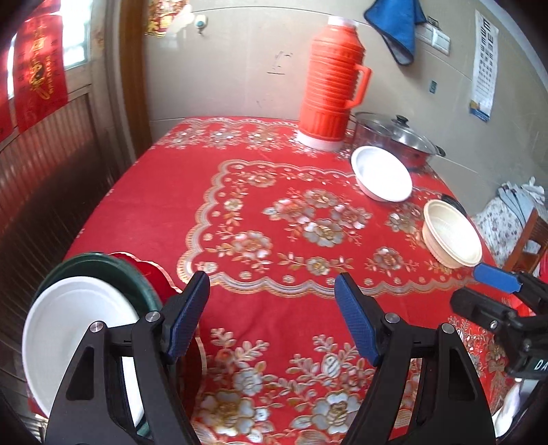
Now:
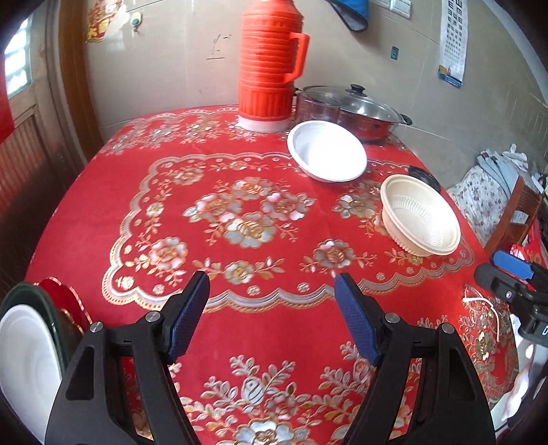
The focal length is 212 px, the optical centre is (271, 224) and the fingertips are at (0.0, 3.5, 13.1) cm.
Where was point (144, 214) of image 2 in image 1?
[222, 207]
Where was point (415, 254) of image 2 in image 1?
[446, 266]
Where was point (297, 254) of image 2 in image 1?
[362, 255]
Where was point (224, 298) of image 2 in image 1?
[308, 286]
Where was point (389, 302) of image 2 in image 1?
[428, 300]
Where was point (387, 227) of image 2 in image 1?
[427, 242]
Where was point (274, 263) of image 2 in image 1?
[345, 261]
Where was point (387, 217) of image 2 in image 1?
[428, 233]
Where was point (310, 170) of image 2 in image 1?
[369, 189]
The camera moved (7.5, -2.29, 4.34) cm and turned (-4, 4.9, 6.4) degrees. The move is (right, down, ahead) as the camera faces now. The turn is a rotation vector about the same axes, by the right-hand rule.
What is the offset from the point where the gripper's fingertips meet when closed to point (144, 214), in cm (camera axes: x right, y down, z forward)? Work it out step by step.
In image 1: (222, 207)
Lens distortion: too large to triangulate
Depth ≈ 26.0 cm
Right of the camera ≈ -17.9 cm
Down from the camera ≈ -1.4 cm
From the fingertips = (right, down, depth) - fingertips = (-17.9, -1.4, 26.0) - (0.0, 3.5, 13.1) = (-17.9, -4.9, 12.9) cm
Between the fingers? no
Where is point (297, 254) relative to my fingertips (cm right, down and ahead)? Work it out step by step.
In image 1: (362, 255)
Lens distortion: too large to triangulate
Depth ≈ 23.9 cm
Right of the camera = (x - centre x) · depth / focal length = (297 - 271) · 23.9 / 212 = 2.9 cm
Down from the camera = (y - centre y) · depth / focal length = (254 - 224) · 23.9 / 212 = 3.4 cm
From the fingertips = (right, down, depth) - fingertips = (2.9, 3.4, 23.9) - (0.0, 3.5, 13.1) = (2.9, -0.1, 10.8) cm
Between the fingers? no
